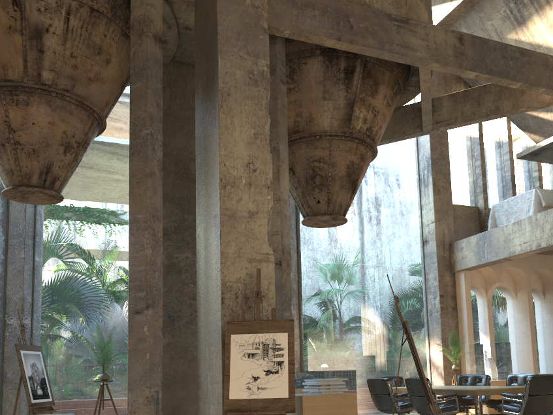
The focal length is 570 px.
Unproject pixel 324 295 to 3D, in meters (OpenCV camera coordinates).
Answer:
(4.35, 7.88, 51.12)

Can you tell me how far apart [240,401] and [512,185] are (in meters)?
11.9

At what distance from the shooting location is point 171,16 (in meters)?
9.21

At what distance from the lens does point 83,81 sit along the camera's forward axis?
8.50 m

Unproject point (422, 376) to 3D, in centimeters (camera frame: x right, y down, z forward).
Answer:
(159, 183, 603)

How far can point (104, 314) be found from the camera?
38.5 metres

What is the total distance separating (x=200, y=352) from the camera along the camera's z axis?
6.74 meters

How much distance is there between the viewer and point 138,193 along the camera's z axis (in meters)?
7.65

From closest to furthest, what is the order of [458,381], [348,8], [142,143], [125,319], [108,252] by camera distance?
[142,143]
[348,8]
[458,381]
[125,319]
[108,252]

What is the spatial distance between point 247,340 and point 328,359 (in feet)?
141

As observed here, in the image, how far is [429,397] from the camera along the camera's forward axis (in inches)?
234

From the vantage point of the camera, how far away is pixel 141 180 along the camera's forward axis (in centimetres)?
769

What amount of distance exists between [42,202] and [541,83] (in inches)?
330

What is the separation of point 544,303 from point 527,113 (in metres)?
4.84

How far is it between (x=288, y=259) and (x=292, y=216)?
15.8 ft

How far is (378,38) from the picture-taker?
29.5 feet

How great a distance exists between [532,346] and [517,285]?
160 centimetres

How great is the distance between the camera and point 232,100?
6790 millimetres

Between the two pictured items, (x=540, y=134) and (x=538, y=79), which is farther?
(x=540, y=134)

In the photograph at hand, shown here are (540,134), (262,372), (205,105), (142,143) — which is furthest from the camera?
(540,134)

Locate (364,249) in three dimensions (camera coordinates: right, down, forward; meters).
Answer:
(8.62, 4.05, 55.98)

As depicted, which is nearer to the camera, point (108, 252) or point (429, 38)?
point (429, 38)
